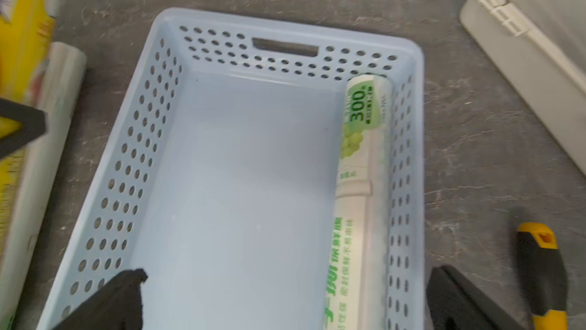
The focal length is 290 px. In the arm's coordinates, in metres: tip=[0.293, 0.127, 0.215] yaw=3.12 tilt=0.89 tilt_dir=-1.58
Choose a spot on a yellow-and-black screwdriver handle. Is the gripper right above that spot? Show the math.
Yellow-and-black screwdriver handle: pixel (542, 274)
Spot straight below the gripper: (289, 276)
Gap right in the picture ≈ 0.219 m
Gap up in the picture ≈ 0.004 m
Picture right, in the arm's axes = (cos(yaw), sin(yaw)) = (cos(3.12), sin(3.12)) = (-1.000, 0.022)
Picture up, in the arm's axes = (-sin(yaw), cos(yaw)) = (-0.022, -1.000)
Move = gap right * picture right + gap up * picture up = 0.219 * (-1.000, 0.022) + 0.004 * (-0.022, -1.000) = (-0.219, 0.001) m
New position = tip + move = (0.293, 0.127) + (-0.219, 0.001) = (0.074, 0.128) m
Length of the move = sqrt((-0.219)^2 + 0.001^2) = 0.219 m
Lined up (within 0.02 m)? 0.219 >= 0.02, so no
